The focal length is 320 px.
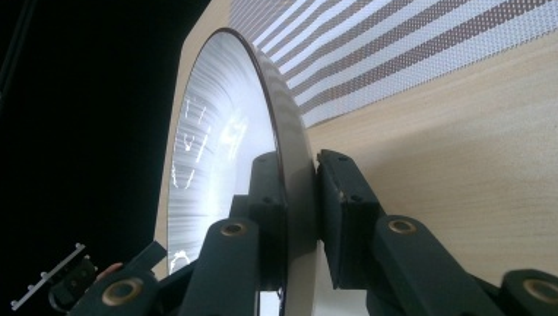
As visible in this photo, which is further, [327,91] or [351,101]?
[327,91]

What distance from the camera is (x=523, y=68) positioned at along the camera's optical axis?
0.15 meters

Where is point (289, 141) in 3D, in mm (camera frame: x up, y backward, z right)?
(5, -90, 3)

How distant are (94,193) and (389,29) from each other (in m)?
1.33

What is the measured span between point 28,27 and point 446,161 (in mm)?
1549

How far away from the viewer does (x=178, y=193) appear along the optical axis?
0.24m

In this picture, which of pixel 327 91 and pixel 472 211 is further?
pixel 327 91

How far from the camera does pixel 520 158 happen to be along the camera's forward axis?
14.6cm

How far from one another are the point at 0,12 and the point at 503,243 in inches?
64.87

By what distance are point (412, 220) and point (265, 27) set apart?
1.198 ft

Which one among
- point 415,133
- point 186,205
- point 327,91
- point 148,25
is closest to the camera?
point 415,133

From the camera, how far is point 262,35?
39.1cm

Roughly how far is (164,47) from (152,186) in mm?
657

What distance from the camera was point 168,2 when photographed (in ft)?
4.77

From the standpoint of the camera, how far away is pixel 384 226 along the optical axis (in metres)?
0.07

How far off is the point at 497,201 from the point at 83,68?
1509 mm

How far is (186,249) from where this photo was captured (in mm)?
224

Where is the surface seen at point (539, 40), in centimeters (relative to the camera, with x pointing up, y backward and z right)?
(5.5, -14.8, 12.1)

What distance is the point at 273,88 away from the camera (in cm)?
9.9

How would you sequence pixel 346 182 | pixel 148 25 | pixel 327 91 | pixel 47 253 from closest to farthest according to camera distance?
pixel 346 182, pixel 327 91, pixel 47 253, pixel 148 25

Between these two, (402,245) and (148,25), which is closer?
(402,245)

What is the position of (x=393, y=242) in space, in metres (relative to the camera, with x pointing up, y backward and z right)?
(-0.017, -0.063, 0.023)

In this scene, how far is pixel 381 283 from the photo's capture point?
68 millimetres
